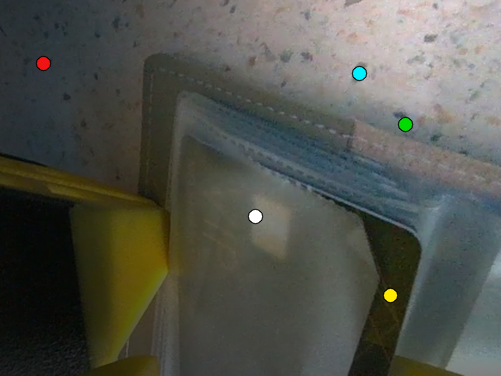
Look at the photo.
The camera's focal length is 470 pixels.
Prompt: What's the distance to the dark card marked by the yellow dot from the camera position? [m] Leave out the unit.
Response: 0.089

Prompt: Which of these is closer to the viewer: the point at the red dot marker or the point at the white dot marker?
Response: point at the white dot marker

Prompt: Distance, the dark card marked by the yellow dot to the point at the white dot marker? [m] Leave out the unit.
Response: 0.033

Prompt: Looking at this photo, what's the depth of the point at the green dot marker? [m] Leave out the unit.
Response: 0.099

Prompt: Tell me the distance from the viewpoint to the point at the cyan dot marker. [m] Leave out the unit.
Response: 0.100

